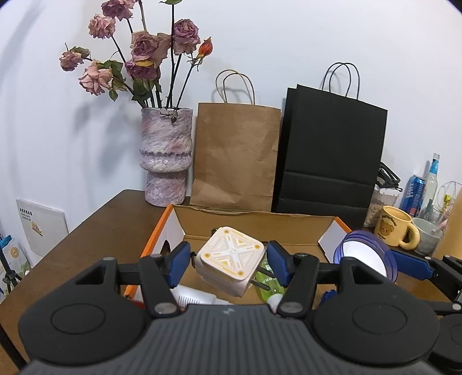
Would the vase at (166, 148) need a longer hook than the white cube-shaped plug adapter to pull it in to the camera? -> Yes.
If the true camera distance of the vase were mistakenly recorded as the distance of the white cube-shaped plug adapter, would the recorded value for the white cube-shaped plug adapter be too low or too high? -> Too high.
